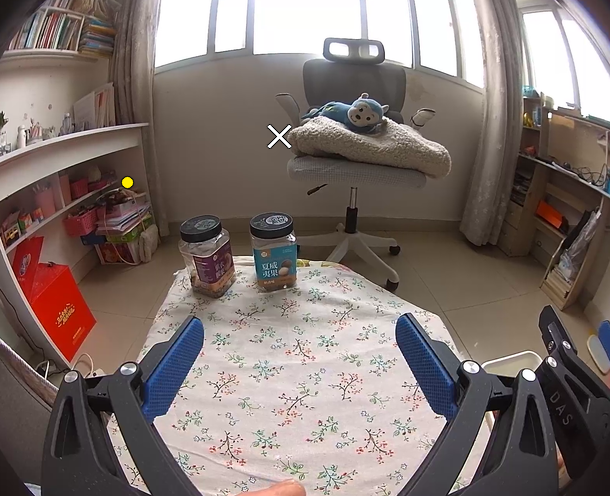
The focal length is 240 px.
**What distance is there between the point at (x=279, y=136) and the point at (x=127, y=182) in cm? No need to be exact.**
96 cm

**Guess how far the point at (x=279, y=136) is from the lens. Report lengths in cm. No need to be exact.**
120 cm

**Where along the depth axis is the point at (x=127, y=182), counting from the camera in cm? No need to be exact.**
111 cm

